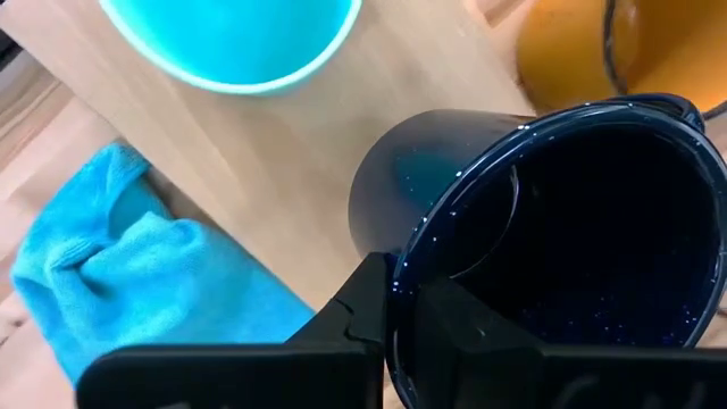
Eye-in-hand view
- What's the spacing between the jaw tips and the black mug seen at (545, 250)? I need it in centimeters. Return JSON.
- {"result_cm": 7.7}
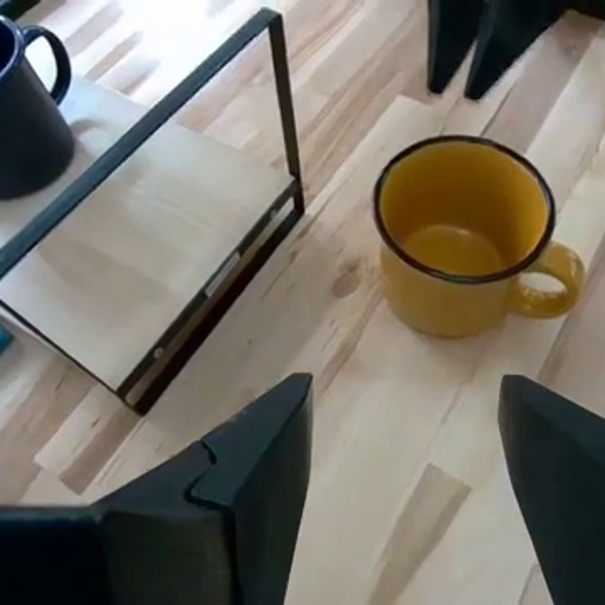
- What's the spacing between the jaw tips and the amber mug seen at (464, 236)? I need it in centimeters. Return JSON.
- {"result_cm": 31.2}
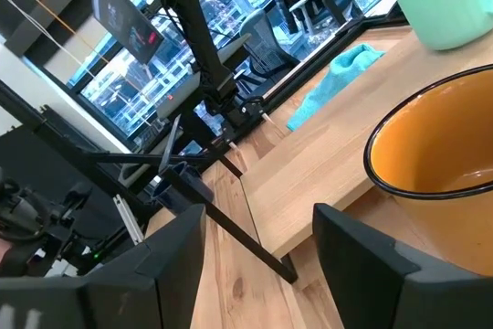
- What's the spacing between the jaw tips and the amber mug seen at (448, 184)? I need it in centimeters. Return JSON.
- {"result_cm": 20.9}
